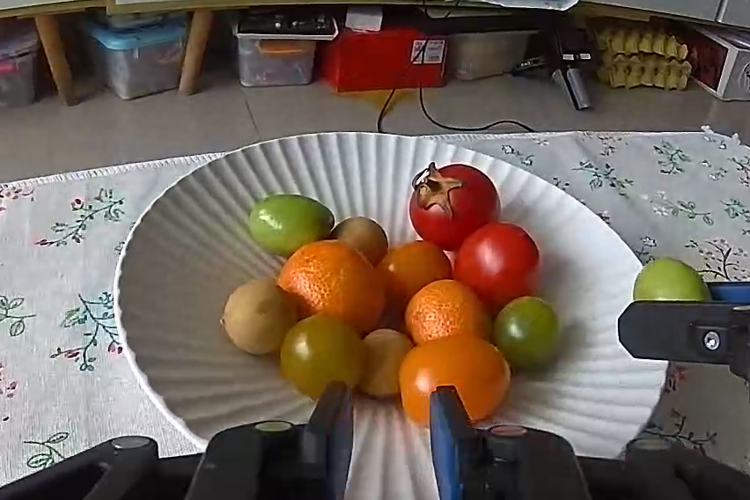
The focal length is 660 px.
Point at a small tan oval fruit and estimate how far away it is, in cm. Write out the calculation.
Pixel: (259, 312)
Edges: (233, 343), (284, 292)
Span in the image = √((284 - 233)² + (343 - 292)²) = 72 px
Real span ≈ 2.5 cm
Depth = focal length × real span / span in the image = 660 × 2.5 / 72 = 22.9 cm
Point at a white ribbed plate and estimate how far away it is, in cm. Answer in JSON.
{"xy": [190, 252], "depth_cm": 25.0}
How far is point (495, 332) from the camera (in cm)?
23.7
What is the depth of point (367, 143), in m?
0.32
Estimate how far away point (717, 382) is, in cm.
27.4
